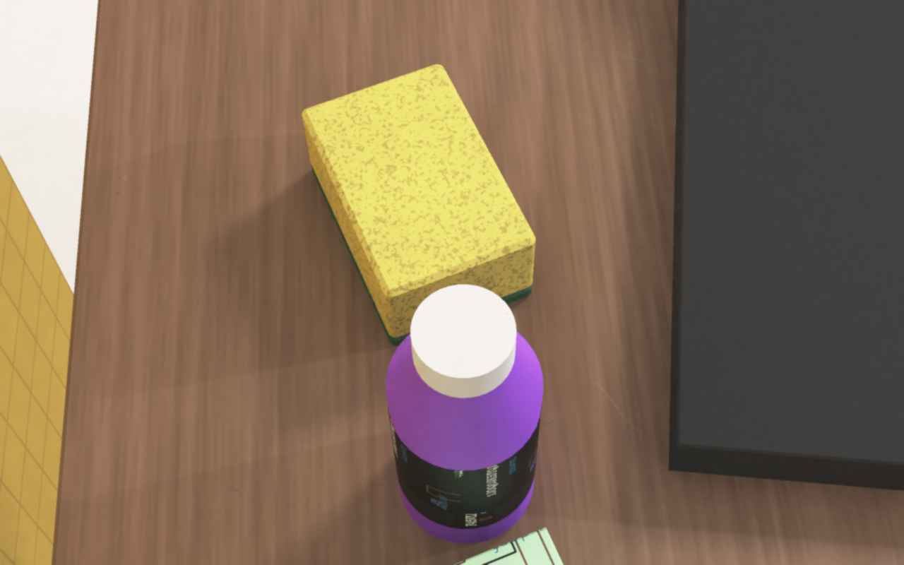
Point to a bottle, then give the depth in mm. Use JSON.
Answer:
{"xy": [465, 416], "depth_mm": 391}

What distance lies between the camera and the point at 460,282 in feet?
1.59

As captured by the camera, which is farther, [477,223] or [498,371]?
[477,223]

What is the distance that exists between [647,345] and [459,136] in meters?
0.10

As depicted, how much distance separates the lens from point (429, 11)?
58.8 cm

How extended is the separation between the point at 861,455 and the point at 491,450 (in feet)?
0.45

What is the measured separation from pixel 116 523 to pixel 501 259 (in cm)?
16.5

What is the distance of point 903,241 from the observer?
0.50 metres

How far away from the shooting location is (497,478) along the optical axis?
0.42 meters

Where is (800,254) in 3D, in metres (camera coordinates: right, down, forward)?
(0.128, -0.010, 0.495)

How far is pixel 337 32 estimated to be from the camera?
0.58 metres

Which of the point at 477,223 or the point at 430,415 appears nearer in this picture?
the point at 430,415

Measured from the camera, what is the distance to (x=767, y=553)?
0.46 meters

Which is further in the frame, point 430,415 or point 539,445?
point 539,445

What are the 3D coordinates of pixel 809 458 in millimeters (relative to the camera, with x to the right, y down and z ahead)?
(121, 60, 456)

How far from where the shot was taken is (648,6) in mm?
587

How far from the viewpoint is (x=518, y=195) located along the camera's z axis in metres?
0.54

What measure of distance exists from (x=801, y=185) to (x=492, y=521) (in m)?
0.18
